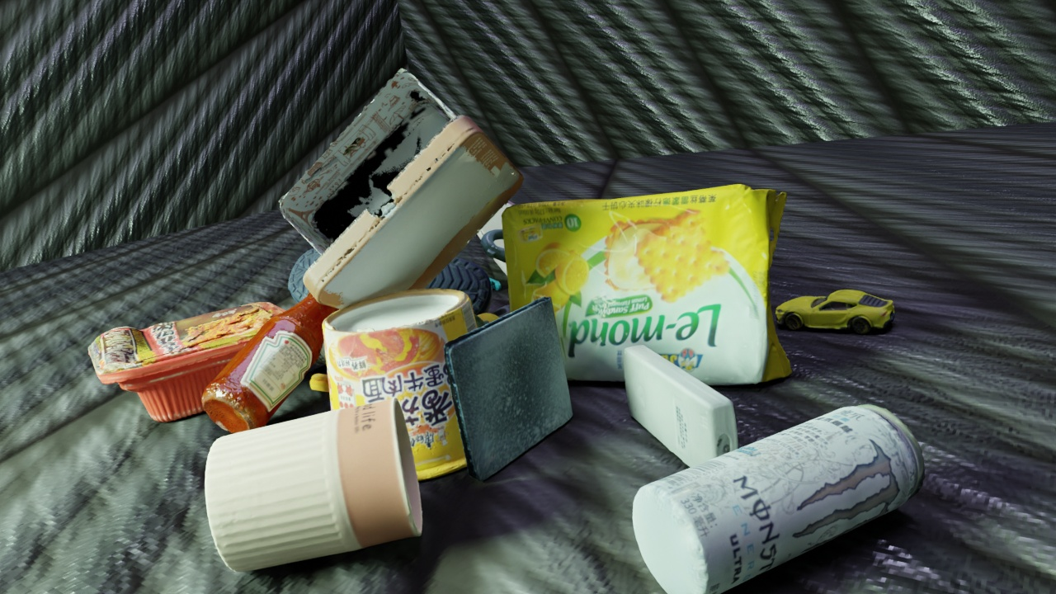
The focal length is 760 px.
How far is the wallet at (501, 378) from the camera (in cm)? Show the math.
Edges: (548, 298), (476, 478)
Physical size ≈ 13.8 cm
Size in pixels = √((548 − 476)² + (478 − 298)²) = 194 px
Depth = focal length × physical size ÷ size in pixels = 760 × 13.8 ÷ 194 = 54.1 cm
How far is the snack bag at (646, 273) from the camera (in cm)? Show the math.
Edges: (507, 284), (767, 284)
Physical size ≈ 22.0 cm
Size in pixels = 767 − 507 = 260 px
Depth = focal length × physical size ÷ size in pixels = 760 × 22.0 ÷ 260 = 64.3 cm
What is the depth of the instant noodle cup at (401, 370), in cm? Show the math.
Edges: (422, 290), (422, 480)
Physical size ≈ 14.3 cm
Size in pixels = 480 − 290 = 190 px
Depth = focal length × physical size ÷ size in pixels = 760 × 14.3 ÷ 190 = 57.2 cm
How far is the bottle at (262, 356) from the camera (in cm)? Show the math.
Edges: (321, 303), (219, 426)
Physical size ≈ 14.7 cm
Size in pixels = √((321 − 219)² + (426 − 303)²) = 160 px
Depth = focal length × physical size ÷ size in pixels = 760 × 14.7 ÷ 160 = 69.8 cm
